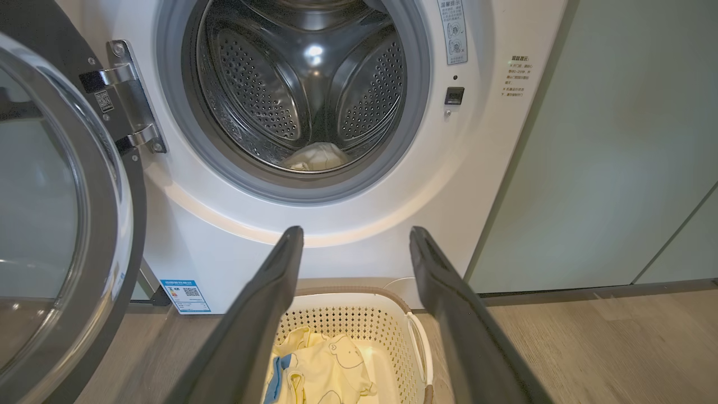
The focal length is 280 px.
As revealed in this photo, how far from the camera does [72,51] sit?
0.249 m

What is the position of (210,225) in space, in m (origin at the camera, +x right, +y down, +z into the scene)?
(-0.236, 0.048, 0.440)

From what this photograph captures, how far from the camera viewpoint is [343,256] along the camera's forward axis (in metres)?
0.495

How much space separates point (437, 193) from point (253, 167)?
0.962ft

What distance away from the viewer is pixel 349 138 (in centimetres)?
42.7

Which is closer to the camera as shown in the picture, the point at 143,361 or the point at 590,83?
the point at 590,83

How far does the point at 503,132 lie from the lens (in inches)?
14.52

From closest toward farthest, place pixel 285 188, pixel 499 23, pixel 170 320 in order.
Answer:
pixel 499 23, pixel 285 188, pixel 170 320

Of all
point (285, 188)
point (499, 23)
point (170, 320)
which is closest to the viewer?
point (499, 23)

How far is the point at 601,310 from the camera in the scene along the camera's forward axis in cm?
65.4

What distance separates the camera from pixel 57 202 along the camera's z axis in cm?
26.4

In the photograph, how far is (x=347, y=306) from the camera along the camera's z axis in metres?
0.523

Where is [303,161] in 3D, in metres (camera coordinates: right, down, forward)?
(-0.089, -0.057, 0.459)

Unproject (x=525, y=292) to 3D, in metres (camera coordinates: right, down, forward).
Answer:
(0.391, 0.223, 0.626)

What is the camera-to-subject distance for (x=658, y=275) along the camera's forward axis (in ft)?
1.960

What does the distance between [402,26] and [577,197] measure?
0.396 m

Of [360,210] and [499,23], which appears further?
[360,210]

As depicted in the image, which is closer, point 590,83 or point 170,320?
point 590,83

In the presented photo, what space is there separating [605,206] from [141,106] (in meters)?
0.726

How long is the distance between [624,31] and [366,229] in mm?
428

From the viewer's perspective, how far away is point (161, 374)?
1.707 feet

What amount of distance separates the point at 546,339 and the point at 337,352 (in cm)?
46.9

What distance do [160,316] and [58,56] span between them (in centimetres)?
57.9
